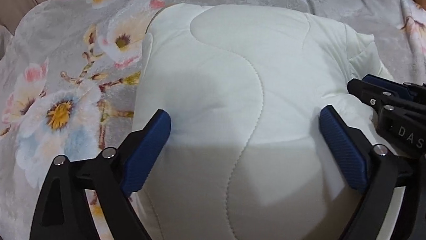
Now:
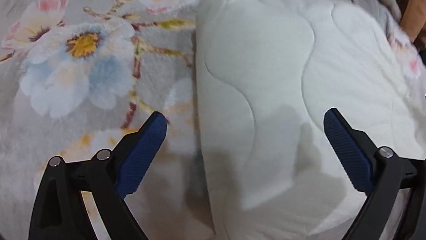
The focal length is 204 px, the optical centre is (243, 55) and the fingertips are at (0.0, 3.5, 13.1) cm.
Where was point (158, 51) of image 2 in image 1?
[121, 115]
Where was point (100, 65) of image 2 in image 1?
[72, 136]
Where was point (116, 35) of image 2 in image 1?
[85, 101]
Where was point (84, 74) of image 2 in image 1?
[60, 147]
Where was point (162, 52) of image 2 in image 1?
[125, 115]
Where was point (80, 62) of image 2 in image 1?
[57, 134]
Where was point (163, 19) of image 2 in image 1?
[129, 74]
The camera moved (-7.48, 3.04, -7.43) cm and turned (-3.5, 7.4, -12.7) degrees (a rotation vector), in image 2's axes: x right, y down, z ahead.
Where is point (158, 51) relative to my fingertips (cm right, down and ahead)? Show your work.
Same point in image 1: (121, 115)
Lens distortion: too large to triangulate
Depth by eye ≈ 27.8 cm
Right of the camera ≈ -12.3 cm
Down from the camera ≈ -0.5 cm
Offset = (right, down, depth) − fingertips = (-12.3, -0.5, 27.8) − (0.0, 3.5, 13.1) = (-12.3, -4.0, 14.7) cm
If I closed now, would that point be between the fingertips? no
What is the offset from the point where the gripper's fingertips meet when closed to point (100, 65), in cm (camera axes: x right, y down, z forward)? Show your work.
Same point in image 1: (72, 136)
Lens distortion: too large to triangulate
Depth by eye ≈ 23.4 cm
Right of the camera ≈ -20.0 cm
Down from the camera ≈ 1.4 cm
Offset = (right, down, depth) − fingertips = (-20.0, 1.4, 23.4) − (0.0, 3.5, 13.1) = (-20.0, -2.1, 10.3) cm
If I closed now, would that point be between the fingertips? no
